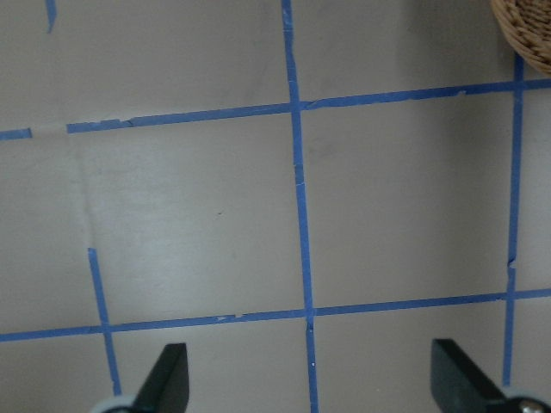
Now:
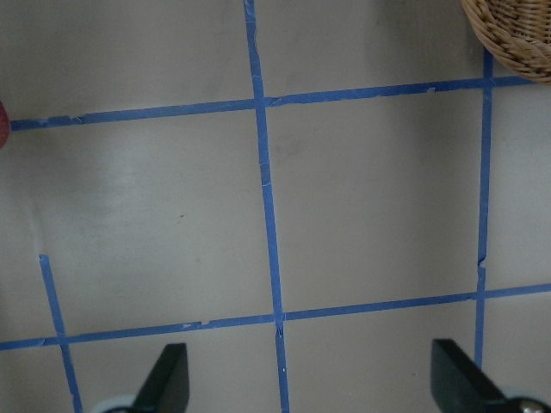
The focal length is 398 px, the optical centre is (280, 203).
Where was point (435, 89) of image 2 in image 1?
[465, 93]
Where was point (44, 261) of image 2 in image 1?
[92, 254]
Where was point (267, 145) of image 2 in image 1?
[301, 147]
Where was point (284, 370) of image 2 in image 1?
[313, 364]
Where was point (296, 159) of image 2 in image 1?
[329, 160]
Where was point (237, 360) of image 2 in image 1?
[269, 353]
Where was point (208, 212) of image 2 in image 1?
[245, 209]
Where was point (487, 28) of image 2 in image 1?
[518, 32]
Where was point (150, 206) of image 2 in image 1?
[190, 203]
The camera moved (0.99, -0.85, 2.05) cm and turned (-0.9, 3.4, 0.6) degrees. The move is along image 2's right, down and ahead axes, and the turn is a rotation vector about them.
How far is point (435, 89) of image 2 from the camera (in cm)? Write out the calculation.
Match in image 1: (465, 93)
Lens distortion: small
Without the rotation = (465, 93) rotated by (0.9, -3.4, -0.6) degrees = (437, 87)
Disparity in x = 437 - 435 = 2 px, too small to triangulate
Depth by eye ~ 41.2 cm
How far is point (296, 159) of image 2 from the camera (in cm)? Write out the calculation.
Match in image 1: (329, 160)
Lens distortion: small
Without the rotation = (329, 160) rotated by (0.9, -3.4, -0.6) degrees = (305, 154)
Disparity in x = 305 - 296 = 9 px, too small to triangulate
Depth by eye ~ 42.0 cm
